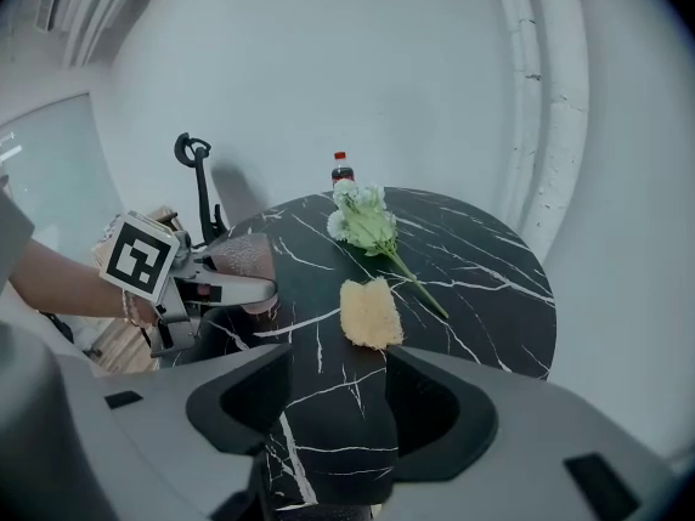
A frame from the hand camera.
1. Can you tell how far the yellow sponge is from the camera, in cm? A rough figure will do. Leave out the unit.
20
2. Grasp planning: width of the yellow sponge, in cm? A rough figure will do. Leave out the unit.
6
